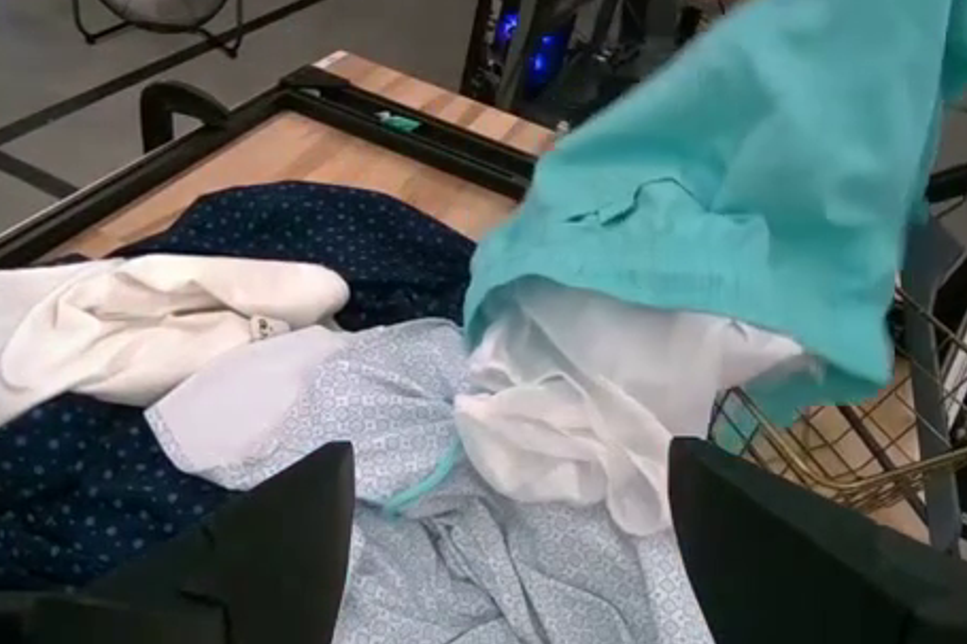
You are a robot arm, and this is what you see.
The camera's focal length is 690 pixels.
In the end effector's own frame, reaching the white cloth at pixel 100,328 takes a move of 23.3 cm left, 7.6 cm down and 30.9 cm forward.
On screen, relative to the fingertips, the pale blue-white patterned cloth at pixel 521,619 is lower.
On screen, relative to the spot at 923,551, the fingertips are higher.
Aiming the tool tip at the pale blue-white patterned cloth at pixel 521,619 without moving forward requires 2.5 cm right and 21.2 cm down.
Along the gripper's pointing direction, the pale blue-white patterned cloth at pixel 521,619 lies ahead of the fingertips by 21.0 cm.
